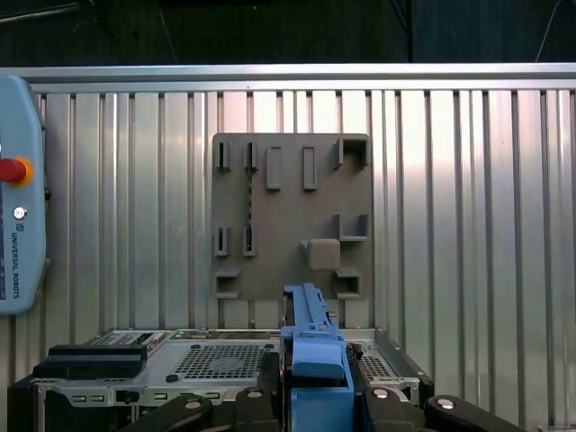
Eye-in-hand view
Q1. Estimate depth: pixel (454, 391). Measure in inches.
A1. The camera is 18.4 inches from pixel (454, 391).

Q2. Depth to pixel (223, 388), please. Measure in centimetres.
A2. It's roughly 29.8 centimetres from the lens.

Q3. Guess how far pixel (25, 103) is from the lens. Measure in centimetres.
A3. About 42.9 centimetres.

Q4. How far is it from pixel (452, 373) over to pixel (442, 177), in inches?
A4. About 10.3 inches, straight-line.

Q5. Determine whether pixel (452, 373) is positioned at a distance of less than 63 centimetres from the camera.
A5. yes

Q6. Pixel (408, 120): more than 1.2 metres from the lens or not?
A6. no

